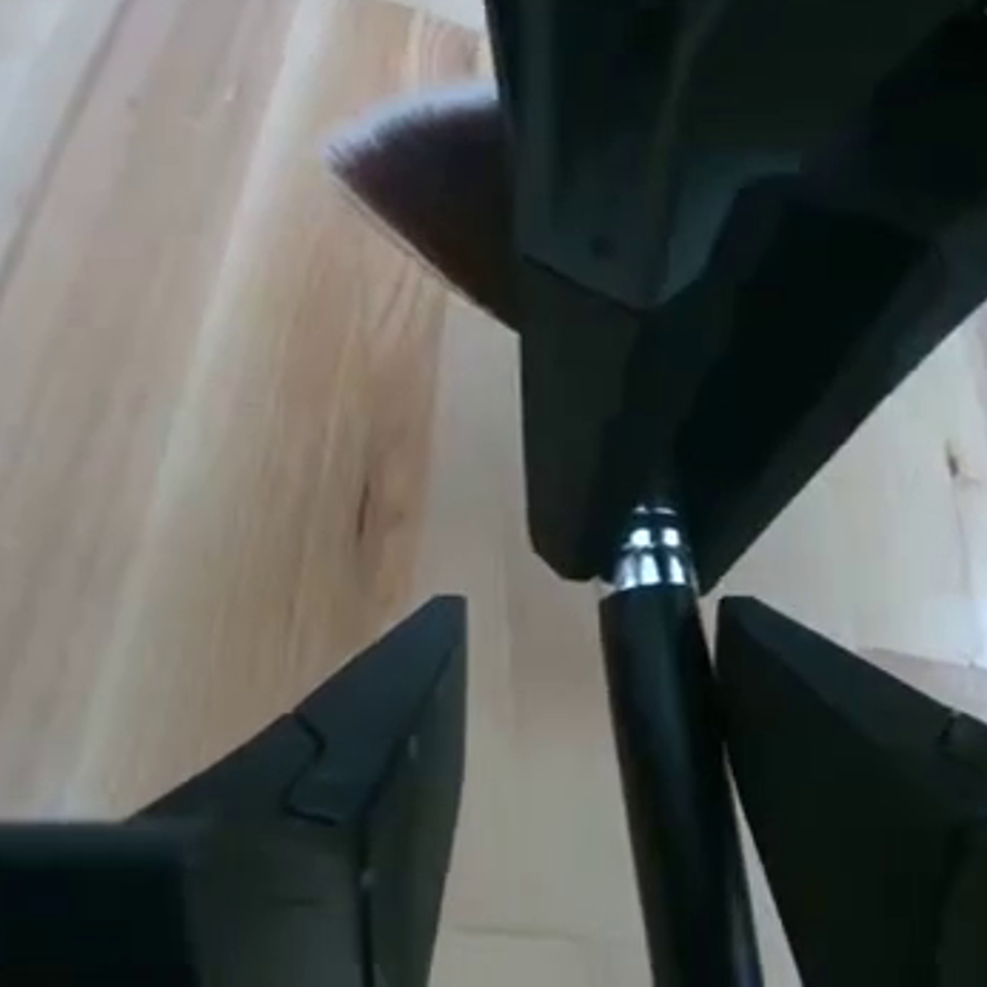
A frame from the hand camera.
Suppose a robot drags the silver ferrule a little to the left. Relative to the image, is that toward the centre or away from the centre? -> toward the centre
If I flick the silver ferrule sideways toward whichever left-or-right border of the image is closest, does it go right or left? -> right
